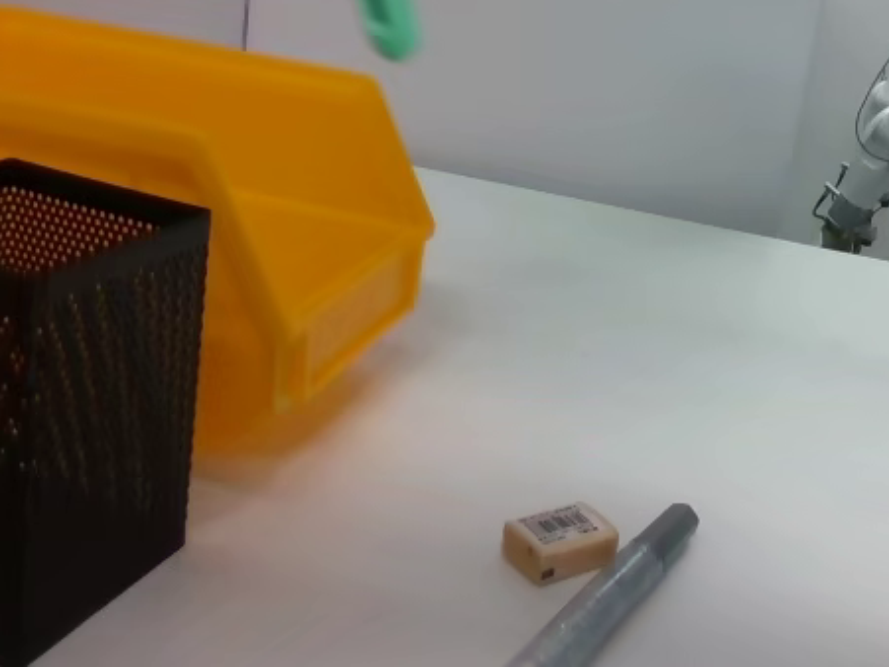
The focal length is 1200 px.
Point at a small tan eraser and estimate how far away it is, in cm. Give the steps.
Pixel: (560, 543)
Endpoints: (506, 558), (615, 529)
Size in the image = √((615 - 506)² + (558 - 529)²) = 113 px
Real size ≈ 3.6 cm
Depth = focal length × real size / size in the image = 1200 × 3.6 / 113 = 38.2 cm
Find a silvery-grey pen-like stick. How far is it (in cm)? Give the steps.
Pixel: (574, 622)
Endpoints: (591, 579), (626, 614)
Size in the image = √((626 - 591)² + (614 - 579)²) = 49 px
Real size ≈ 1.5 cm
Depth = focal length × real size / size in the image = 1200 × 1.5 / 49 = 36.7 cm
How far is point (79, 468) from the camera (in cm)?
31.4
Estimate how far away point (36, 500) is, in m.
0.30
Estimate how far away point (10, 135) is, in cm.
39.8
